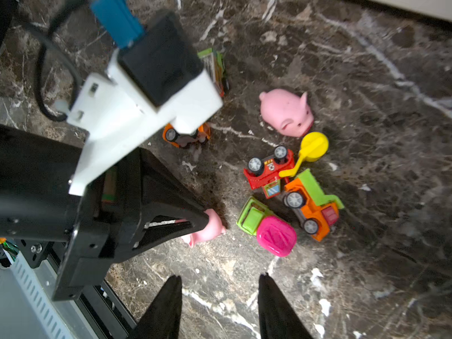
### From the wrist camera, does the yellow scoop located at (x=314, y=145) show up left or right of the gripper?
right

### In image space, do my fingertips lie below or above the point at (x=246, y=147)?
below

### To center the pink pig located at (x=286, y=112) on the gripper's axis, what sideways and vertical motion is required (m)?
0.057 metres right; 0.060 metres up

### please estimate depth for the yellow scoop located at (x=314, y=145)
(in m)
about 0.151 metres

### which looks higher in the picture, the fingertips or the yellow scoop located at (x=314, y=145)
the yellow scoop located at (x=314, y=145)

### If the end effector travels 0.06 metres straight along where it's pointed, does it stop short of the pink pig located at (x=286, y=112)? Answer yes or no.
yes

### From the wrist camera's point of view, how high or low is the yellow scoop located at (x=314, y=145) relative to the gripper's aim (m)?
0.039 metres up

